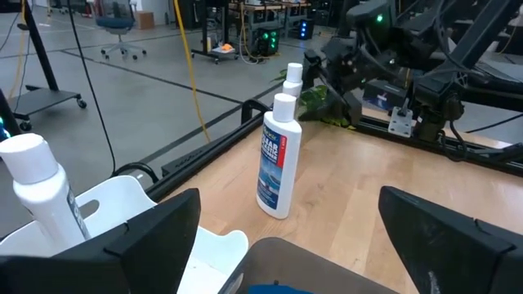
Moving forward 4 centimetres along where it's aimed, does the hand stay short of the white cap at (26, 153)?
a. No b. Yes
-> b
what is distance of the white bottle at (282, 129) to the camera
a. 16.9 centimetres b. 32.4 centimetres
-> b
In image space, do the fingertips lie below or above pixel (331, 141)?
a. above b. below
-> b
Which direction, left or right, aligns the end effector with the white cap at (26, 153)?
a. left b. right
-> a
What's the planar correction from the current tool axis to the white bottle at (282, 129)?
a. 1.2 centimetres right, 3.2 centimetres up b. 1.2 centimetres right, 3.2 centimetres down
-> b
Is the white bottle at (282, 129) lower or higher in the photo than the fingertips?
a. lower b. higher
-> b
